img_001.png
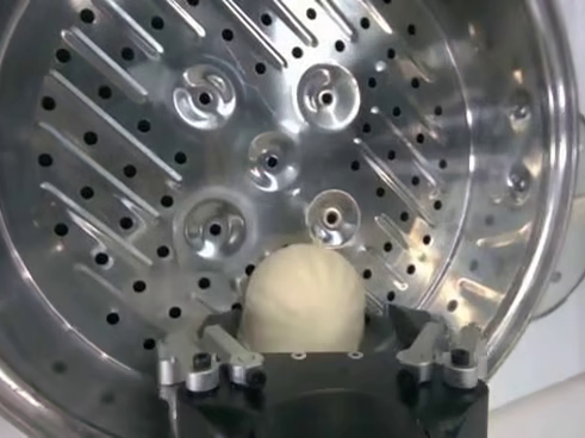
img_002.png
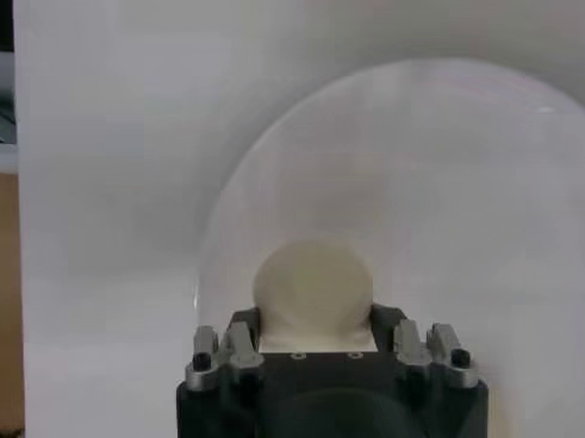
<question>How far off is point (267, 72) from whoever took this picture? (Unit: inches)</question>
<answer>10.3</answer>
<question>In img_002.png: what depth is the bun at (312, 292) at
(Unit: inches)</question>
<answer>8.7</answer>
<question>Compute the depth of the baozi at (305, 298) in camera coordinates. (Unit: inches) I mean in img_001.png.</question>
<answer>8.6</answer>
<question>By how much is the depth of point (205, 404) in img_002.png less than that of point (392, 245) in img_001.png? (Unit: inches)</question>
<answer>4.7</answer>
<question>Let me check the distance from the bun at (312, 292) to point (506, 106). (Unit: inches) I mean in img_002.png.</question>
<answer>6.9</answer>
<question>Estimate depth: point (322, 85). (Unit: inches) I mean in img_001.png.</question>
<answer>9.4</answer>
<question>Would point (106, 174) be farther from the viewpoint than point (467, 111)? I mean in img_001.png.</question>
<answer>No.</answer>
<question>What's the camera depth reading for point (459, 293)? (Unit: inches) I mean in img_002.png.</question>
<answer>10.7</answer>
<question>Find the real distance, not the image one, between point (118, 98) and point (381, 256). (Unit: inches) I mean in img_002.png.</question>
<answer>8.1</answer>
